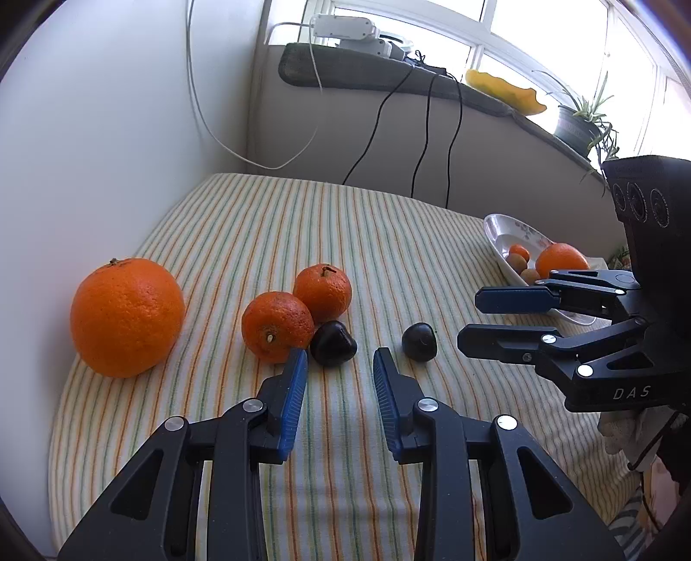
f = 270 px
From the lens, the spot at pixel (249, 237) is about 21 centimeters away.
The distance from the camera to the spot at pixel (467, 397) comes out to 14 centimeters.
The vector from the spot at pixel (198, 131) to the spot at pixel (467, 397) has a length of 36 centimeters.
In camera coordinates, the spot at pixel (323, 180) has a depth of 45 centimeters.
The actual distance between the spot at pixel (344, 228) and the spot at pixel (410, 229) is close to 7 centimeters.
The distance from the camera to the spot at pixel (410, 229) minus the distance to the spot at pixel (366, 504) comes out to 17 centimeters.
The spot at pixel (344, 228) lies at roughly 25 centimeters from the camera.
